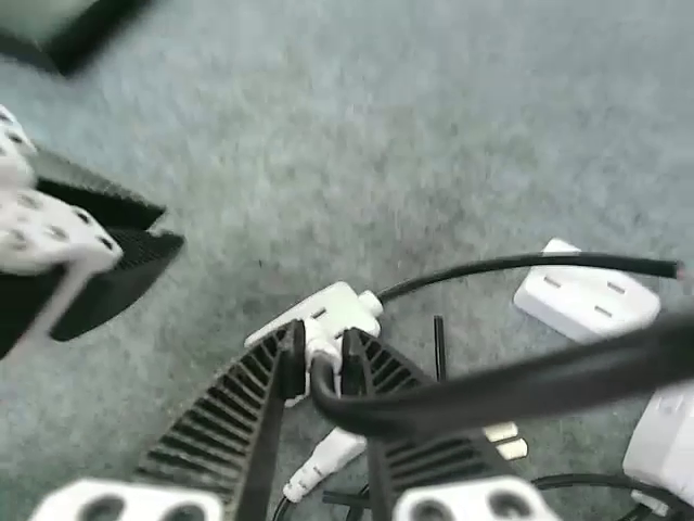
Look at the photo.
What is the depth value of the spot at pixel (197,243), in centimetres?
22.4 cm.
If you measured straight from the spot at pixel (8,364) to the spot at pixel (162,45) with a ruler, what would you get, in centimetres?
18.9 cm.
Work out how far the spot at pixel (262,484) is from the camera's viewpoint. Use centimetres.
8.9 cm.
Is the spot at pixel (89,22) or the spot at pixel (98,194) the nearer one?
The spot at pixel (98,194).
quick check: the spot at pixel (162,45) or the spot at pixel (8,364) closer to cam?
The spot at pixel (8,364).
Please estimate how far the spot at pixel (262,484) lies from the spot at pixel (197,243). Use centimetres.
15.5 cm.
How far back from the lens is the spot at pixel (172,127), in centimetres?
25.5 cm.
